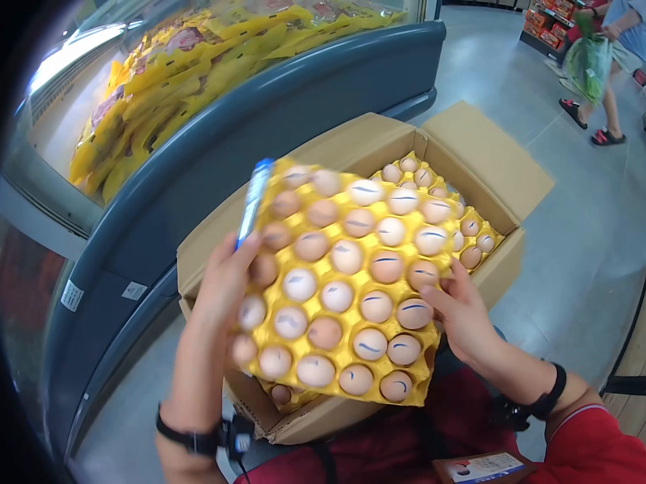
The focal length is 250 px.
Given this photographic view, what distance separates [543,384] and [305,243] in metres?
0.344

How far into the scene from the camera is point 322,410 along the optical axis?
32.7 cm

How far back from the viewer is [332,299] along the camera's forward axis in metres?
0.290

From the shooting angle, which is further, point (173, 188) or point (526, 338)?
point (526, 338)

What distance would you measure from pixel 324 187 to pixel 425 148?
302 millimetres

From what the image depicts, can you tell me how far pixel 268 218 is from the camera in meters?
0.340

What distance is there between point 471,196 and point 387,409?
478 mm

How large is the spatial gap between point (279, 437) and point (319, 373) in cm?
19.3

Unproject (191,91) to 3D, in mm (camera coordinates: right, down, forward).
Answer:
(-254, -271, 346)

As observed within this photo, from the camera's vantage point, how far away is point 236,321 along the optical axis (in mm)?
261

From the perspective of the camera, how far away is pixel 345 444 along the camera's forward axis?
1.162 feet

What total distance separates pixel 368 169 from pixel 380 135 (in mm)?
79

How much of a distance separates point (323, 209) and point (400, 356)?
209 millimetres

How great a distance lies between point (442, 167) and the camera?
1.617ft

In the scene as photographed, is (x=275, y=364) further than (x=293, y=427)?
No

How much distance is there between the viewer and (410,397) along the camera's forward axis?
0.258 meters

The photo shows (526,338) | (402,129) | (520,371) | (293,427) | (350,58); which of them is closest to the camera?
(520,371)

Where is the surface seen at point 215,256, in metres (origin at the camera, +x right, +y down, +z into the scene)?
(-0.114, 0.014, 0.245)

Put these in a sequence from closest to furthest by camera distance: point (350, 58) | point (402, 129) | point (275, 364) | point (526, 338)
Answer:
point (275, 364)
point (350, 58)
point (402, 129)
point (526, 338)

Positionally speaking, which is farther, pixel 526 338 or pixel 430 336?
pixel 526 338

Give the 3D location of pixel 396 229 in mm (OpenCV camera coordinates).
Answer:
(97, -18, 320)

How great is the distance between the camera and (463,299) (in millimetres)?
232

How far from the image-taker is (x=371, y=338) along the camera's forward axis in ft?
0.922
